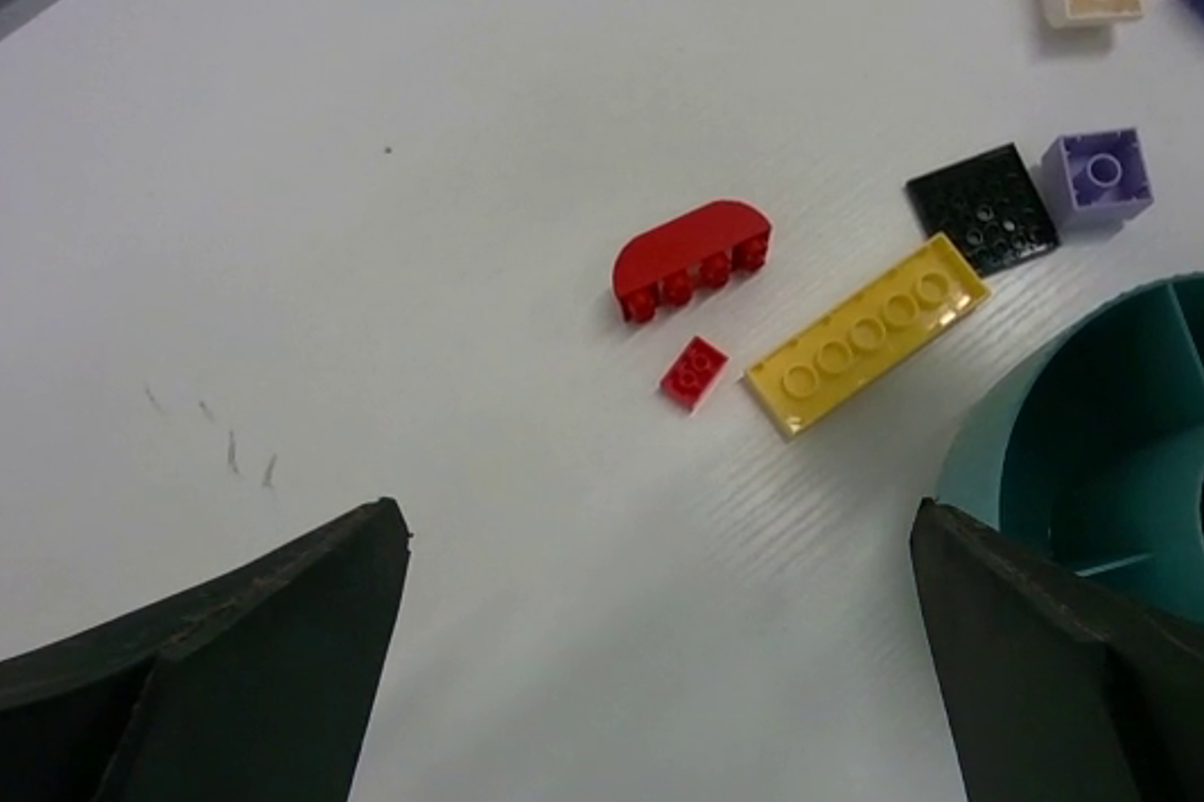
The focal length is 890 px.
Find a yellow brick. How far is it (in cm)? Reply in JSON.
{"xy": [929, 290], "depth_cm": 34.7}
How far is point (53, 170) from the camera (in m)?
0.369
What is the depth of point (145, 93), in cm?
37.5
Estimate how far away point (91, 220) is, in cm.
36.4
